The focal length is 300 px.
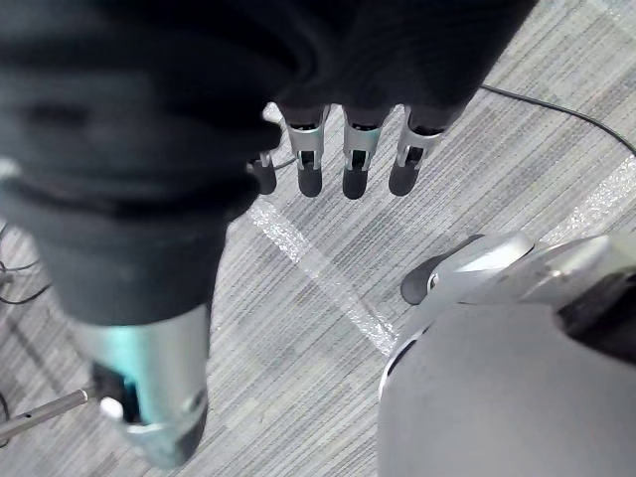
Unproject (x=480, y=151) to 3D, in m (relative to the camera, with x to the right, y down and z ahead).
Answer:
(0.307, -0.178, 0.542)

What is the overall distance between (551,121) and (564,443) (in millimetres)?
618

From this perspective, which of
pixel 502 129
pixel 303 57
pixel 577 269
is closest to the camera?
pixel 303 57

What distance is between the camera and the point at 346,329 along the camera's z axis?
61.0 cm

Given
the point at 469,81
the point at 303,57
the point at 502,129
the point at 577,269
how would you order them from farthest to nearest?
the point at 502,129, the point at 577,269, the point at 469,81, the point at 303,57

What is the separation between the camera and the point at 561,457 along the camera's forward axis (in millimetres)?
81

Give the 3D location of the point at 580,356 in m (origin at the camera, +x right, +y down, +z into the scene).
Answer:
(0.092, 0.036, 0.101)

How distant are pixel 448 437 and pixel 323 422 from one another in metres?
0.59

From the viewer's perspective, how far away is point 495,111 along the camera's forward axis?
0.53 meters

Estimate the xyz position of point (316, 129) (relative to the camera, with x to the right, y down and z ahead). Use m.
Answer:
(0.003, -0.057, 0.142)

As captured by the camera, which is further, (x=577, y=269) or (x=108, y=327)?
(x=577, y=269)

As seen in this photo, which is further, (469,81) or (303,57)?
(469,81)

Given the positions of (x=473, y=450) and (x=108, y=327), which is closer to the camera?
(x=108, y=327)

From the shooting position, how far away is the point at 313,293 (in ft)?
2.05

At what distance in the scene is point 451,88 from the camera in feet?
0.28

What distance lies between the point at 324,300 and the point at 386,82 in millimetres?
564

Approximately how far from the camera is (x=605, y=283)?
5.00 inches

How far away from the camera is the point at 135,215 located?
51 mm

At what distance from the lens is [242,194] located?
0.207 ft

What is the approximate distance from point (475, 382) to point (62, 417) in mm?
1131

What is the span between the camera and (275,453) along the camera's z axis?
646 mm

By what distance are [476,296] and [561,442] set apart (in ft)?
0.38
